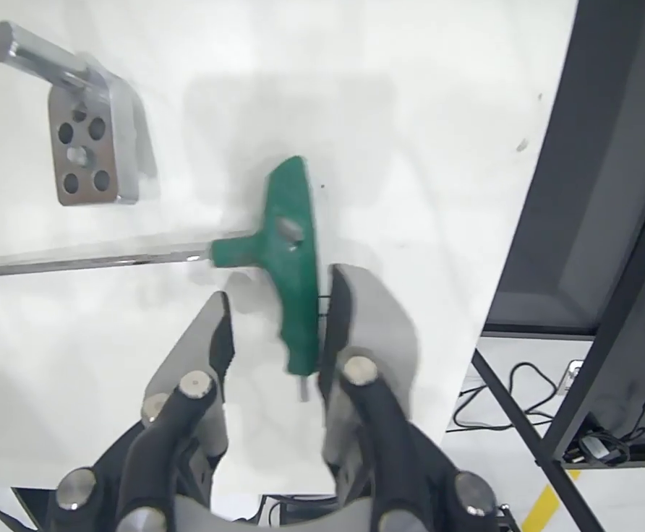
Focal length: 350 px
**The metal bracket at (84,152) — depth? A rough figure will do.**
It's about 0.10 metres away.

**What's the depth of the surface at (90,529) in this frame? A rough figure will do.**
Depth: 0.05 metres.

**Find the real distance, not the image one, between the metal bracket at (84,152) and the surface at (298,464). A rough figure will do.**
My estimate is 0.19 metres.

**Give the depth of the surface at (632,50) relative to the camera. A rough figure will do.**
Roughly 0.61 metres from the viewpoint.

